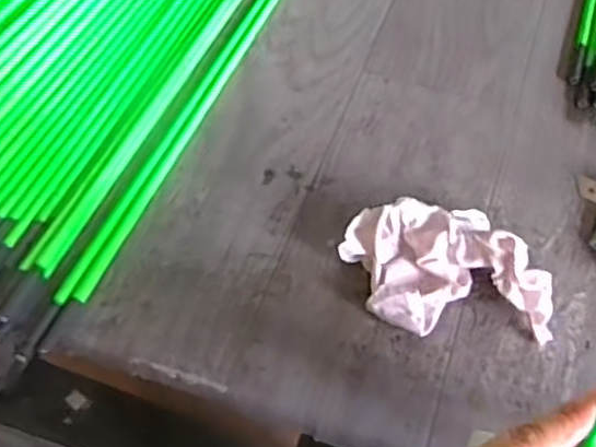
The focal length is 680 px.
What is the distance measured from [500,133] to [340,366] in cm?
22.5

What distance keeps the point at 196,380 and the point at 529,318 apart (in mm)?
208

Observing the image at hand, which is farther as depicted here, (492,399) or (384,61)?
(384,61)

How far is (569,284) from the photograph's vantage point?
0.43 metres

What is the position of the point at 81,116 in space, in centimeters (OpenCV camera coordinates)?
(-15.8, -7.8, 51.6)

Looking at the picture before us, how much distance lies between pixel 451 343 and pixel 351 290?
0.235 feet

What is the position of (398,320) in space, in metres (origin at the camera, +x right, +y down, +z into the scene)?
(0.062, 0.060, 0.411)

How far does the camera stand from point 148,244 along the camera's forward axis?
45.9 centimetres

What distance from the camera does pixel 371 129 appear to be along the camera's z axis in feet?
1.67

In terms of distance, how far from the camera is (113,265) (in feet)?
1.47

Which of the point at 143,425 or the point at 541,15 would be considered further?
the point at 143,425

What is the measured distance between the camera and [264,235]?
0.46 meters

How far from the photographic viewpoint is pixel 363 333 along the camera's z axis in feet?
1.37

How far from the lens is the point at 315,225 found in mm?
463

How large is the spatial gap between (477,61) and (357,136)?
128mm

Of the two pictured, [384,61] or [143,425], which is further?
[143,425]

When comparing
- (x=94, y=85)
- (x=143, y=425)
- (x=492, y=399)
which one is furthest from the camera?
(x=143, y=425)

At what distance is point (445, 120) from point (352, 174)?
0.296ft

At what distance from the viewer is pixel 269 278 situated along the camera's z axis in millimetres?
440

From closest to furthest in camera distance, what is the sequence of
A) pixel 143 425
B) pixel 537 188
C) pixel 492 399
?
pixel 492 399, pixel 537 188, pixel 143 425

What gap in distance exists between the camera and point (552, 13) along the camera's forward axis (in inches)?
22.56

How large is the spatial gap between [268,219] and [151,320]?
0.10 meters

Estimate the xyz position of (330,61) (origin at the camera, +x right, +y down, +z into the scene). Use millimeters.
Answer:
(27, -128, 546)
